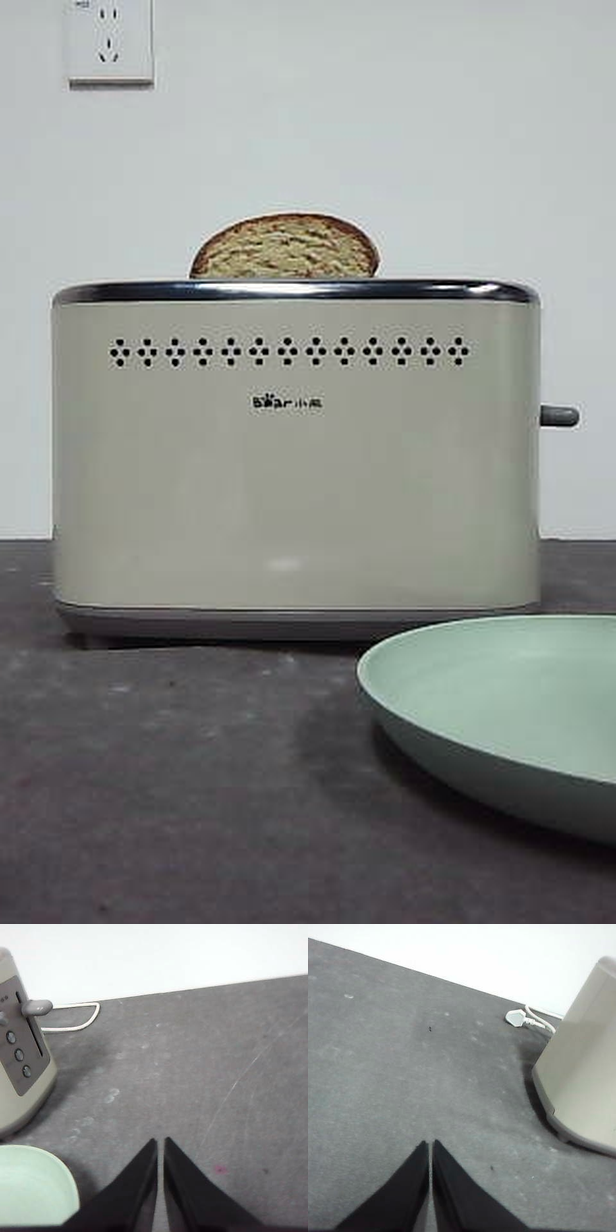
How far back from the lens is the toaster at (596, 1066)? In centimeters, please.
~29.4 cm
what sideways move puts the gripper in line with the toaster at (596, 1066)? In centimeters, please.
16.5 cm to the right
